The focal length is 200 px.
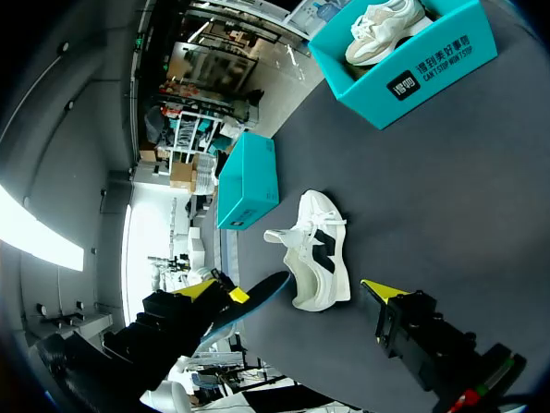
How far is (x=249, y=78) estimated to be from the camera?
4.374 meters

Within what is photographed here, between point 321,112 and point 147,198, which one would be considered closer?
point 321,112

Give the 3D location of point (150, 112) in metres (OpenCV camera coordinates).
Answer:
(-2.116, -1.577, 2.480)

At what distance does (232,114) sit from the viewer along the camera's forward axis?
307.8 centimetres

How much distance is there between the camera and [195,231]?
8.367ft

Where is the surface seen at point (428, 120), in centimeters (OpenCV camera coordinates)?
(28.2, -16.6, 25.2)

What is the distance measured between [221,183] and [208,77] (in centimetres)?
474.7

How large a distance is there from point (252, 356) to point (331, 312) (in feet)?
5.791

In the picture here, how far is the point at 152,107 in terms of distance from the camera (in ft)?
8.230

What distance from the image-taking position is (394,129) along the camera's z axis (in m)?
0.323

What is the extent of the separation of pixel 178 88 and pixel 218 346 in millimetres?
4143

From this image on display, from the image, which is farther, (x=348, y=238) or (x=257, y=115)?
(x=257, y=115)

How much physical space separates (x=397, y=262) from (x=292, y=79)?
2.817 meters

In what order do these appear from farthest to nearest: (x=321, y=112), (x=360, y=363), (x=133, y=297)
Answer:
1. (x=133, y=297)
2. (x=321, y=112)
3. (x=360, y=363)

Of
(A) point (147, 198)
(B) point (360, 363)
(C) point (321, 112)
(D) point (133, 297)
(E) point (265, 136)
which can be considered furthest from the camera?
(A) point (147, 198)

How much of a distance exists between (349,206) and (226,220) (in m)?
0.552

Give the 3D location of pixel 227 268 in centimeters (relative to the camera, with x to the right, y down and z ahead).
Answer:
(-33.0, 42.3, 126.6)

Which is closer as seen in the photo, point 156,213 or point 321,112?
point 321,112

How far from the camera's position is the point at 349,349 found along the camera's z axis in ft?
1.114

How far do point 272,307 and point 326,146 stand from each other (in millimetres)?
589

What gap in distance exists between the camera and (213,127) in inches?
133.30

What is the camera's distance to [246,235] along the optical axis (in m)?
0.945

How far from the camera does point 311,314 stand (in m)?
0.479
